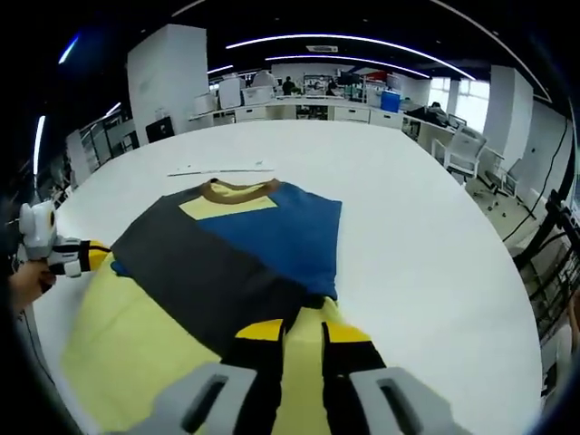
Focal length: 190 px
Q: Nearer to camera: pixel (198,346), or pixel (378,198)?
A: pixel (198,346)
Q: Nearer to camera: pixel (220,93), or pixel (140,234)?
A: pixel (140,234)
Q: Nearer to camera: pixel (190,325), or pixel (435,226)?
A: pixel (190,325)
